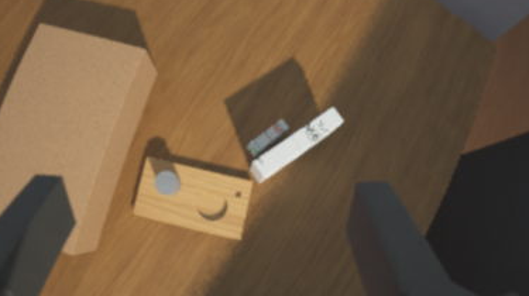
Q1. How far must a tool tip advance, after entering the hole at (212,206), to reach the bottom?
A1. 0.3 in

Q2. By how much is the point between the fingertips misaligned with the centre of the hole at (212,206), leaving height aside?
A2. 0.7 in

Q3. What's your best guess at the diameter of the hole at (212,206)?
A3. 1.4 in

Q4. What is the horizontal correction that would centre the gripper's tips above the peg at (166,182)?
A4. 2.9 in

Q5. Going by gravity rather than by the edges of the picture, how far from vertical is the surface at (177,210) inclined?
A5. 90°

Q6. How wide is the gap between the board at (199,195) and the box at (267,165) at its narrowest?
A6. 0.2 in

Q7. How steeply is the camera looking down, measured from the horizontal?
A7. 78°

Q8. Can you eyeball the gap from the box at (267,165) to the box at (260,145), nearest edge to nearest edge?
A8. 0.4 in

